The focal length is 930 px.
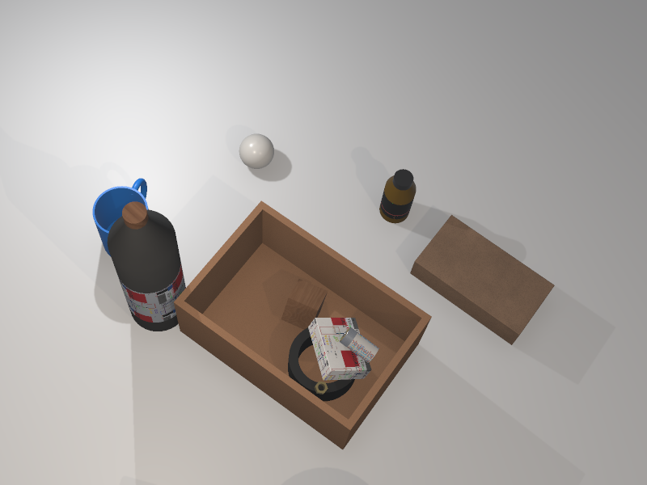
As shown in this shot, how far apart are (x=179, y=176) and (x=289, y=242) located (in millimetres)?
240

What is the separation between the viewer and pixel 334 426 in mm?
1263

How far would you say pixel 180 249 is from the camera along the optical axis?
57.17 inches

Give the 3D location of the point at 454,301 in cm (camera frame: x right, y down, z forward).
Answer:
(20.2, 9.0, 143.0)

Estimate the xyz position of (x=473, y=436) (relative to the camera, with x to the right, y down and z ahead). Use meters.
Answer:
(0.219, 0.284, 1.357)

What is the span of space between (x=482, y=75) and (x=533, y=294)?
1.426ft

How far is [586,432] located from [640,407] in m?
0.095

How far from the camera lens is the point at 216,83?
5.201 feet

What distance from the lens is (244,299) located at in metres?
1.421

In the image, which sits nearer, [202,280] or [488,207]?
[202,280]

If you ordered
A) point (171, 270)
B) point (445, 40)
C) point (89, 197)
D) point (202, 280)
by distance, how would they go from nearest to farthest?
point (171, 270) < point (202, 280) < point (89, 197) < point (445, 40)

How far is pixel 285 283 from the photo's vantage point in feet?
4.711

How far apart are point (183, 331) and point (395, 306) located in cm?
31.8

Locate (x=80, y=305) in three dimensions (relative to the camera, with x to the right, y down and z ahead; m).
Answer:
(-0.367, 0.095, 1.403)

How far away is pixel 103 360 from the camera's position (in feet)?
4.492

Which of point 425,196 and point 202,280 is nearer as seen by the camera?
point 202,280

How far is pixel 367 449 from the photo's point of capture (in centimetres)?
133.9

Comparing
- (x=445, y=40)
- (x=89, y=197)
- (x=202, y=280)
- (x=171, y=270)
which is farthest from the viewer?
(x=445, y=40)

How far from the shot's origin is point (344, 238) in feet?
4.848

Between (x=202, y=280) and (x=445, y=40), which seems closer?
(x=202, y=280)

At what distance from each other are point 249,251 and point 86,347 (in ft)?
0.919

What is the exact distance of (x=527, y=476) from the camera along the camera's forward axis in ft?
4.388

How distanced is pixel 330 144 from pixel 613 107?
50.3cm
